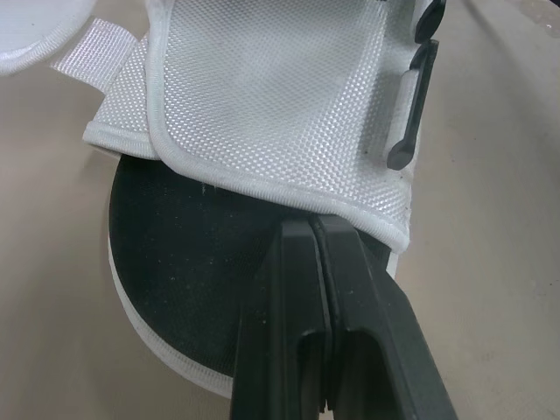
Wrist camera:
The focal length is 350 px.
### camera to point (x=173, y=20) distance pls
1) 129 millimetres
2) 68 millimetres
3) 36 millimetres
1

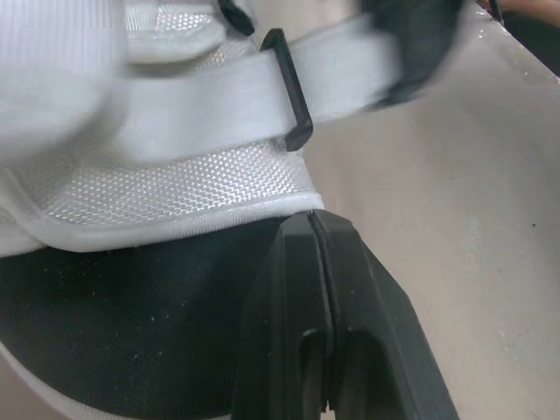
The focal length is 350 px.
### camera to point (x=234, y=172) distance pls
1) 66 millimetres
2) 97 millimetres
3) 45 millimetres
2

